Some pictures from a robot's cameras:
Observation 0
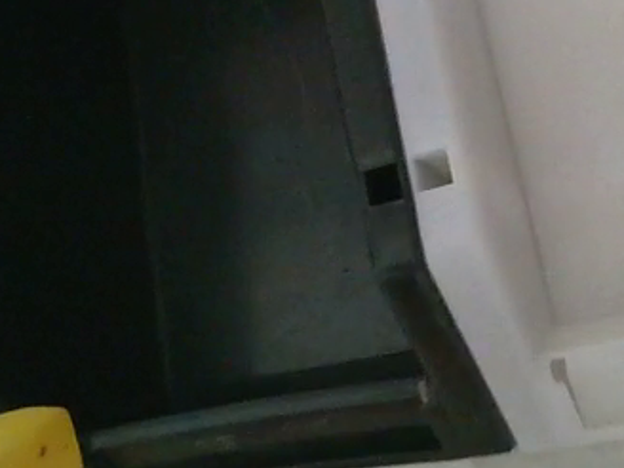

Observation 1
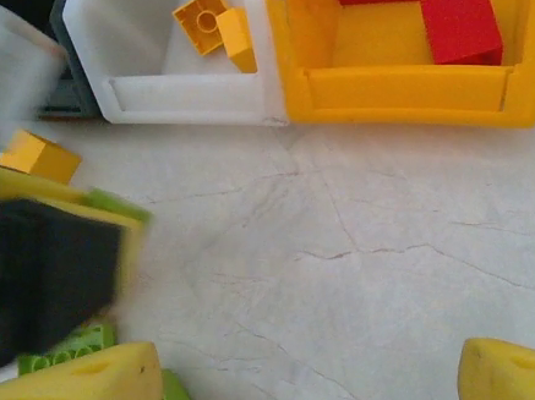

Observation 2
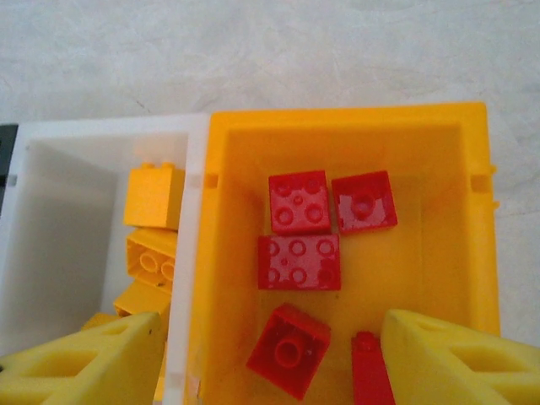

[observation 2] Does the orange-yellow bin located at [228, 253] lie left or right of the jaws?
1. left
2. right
1.
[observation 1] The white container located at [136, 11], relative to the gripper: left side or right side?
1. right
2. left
2.
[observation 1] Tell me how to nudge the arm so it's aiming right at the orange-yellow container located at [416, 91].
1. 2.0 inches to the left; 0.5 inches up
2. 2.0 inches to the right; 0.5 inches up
2.
